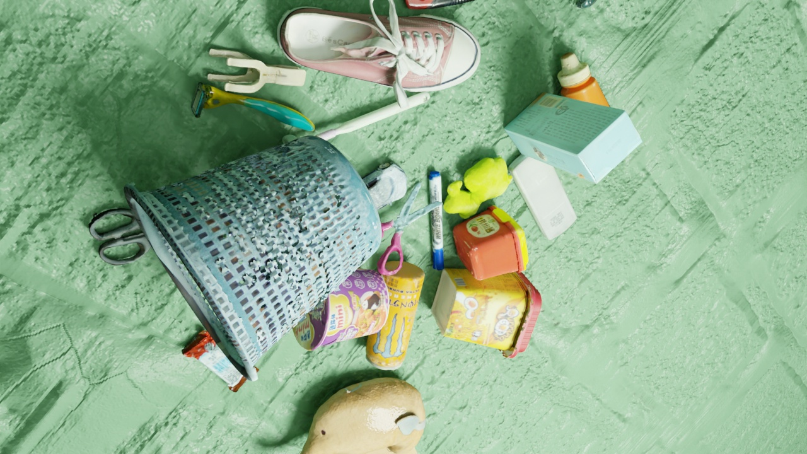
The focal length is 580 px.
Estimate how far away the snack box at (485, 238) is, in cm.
79.8
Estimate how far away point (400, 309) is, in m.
0.771
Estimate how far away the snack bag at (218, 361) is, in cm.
74.3
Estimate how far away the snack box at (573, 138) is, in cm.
71.8
